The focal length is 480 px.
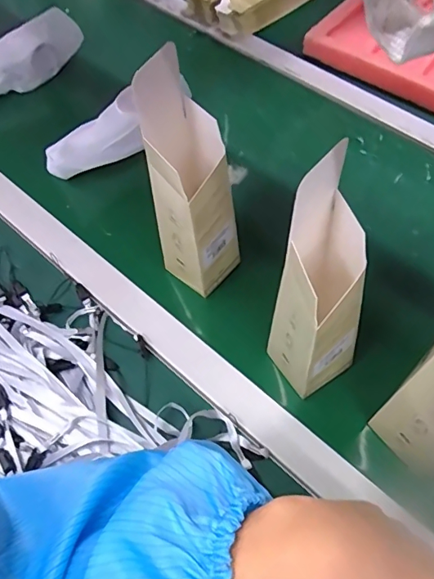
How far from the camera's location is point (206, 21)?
830 mm

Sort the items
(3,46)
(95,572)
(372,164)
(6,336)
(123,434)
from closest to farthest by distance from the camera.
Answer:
1. (95,572)
2. (123,434)
3. (6,336)
4. (372,164)
5. (3,46)

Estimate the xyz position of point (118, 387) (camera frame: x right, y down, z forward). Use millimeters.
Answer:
(-97, 96, 472)

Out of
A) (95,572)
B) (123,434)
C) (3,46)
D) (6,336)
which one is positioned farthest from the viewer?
(3,46)

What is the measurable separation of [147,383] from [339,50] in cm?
57.6

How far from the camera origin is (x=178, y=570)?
0.245 m

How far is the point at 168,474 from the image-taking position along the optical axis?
0.953 ft

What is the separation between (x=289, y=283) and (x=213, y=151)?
13.1 cm

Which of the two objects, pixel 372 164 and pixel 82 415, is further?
pixel 372 164

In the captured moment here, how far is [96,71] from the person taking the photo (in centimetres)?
82.8

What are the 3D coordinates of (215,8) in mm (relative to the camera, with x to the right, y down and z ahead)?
(-3, -472, 801)

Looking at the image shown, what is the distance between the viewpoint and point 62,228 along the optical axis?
0.598m

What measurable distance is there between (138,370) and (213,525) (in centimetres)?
24.0

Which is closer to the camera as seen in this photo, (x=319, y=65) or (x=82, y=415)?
(x=82, y=415)

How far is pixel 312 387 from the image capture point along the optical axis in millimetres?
444

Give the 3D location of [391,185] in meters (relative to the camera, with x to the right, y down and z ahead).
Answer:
(0.227, -0.136, 0.619)

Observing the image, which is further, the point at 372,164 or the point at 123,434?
the point at 372,164

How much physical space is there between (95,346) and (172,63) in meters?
0.274

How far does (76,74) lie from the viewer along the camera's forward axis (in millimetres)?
810

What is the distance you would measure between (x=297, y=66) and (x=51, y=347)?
0.592 meters

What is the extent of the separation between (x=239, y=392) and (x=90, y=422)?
5.50 inches

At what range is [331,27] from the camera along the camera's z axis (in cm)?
78.1

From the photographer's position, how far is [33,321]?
49.2 centimetres
